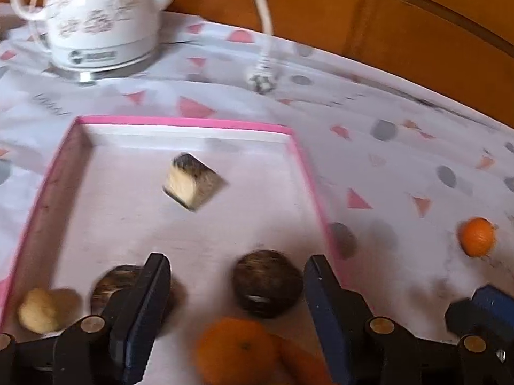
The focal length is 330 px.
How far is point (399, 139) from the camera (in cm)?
34.4
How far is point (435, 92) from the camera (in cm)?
43.6
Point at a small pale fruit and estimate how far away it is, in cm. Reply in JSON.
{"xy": [42, 309], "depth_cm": 13.7}
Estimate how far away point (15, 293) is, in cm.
14.1
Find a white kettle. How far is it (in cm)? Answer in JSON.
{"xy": [102, 8], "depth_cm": 29.7}
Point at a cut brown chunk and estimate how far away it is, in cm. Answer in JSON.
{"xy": [193, 181], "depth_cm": 22.2}
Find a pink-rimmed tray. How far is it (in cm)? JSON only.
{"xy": [49, 179], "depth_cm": 19.8}
